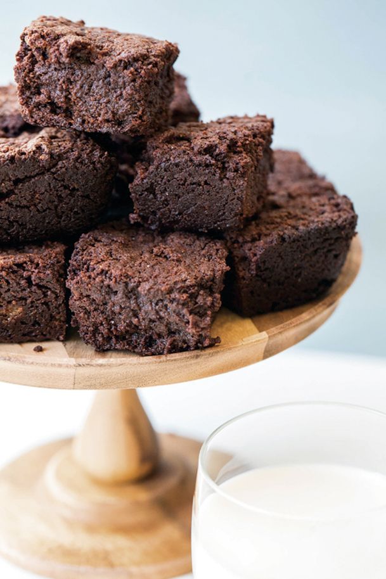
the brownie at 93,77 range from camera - 37.7 centimeters.
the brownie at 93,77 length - 5.5 centimeters.
